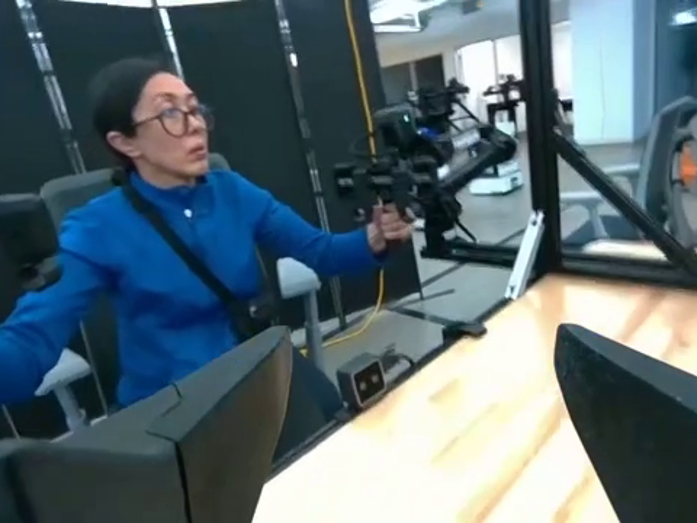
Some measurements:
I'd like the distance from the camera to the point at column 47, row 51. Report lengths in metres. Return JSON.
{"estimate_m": 1.869}
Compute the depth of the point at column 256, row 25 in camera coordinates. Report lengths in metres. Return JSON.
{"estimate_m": 2.171}
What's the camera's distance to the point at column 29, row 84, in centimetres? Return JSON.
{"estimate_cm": 186.3}
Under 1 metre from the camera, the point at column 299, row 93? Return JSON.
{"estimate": false}
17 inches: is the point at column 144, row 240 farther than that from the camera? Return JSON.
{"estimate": true}
